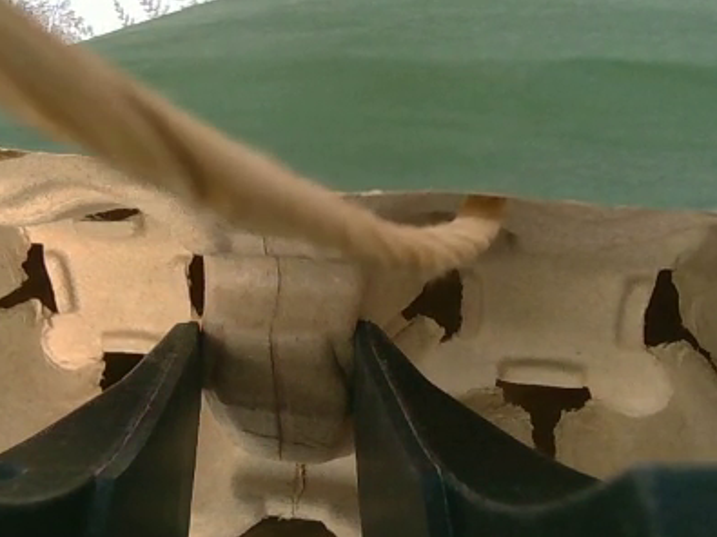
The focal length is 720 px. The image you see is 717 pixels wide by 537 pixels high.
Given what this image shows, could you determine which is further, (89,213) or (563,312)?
(563,312)

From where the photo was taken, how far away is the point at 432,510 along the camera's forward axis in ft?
0.234

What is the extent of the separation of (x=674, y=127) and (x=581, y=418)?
7.2cm

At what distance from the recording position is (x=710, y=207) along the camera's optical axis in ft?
0.342

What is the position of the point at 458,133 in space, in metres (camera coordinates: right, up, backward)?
(0.017, 0.024, -0.129)

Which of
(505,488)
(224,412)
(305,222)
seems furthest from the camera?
(224,412)

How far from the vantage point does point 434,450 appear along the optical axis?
3.34 inches

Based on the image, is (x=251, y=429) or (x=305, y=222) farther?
(x=251, y=429)

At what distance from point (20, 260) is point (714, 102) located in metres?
0.161

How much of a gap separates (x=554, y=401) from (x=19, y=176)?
0.126 meters

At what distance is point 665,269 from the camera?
0.513ft

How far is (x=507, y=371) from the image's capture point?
0.165 metres

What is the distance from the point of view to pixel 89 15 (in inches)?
15.57

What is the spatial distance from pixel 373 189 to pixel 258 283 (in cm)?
3.4

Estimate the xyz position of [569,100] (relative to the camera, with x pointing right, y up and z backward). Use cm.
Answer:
(4.0, 3.2, -14.0)

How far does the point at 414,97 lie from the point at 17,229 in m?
0.104

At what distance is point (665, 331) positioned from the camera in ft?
0.534

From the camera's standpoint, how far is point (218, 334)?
0.458 ft

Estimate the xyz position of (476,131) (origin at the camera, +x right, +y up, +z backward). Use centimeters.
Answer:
(2.1, 2.4, -12.9)

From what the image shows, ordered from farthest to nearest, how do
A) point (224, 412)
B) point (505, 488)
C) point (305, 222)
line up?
point (224, 412)
point (305, 222)
point (505, 488)

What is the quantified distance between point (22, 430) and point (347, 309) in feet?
0.350

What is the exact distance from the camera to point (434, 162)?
12.0cm

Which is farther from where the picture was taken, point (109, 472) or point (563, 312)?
point (563, 312)
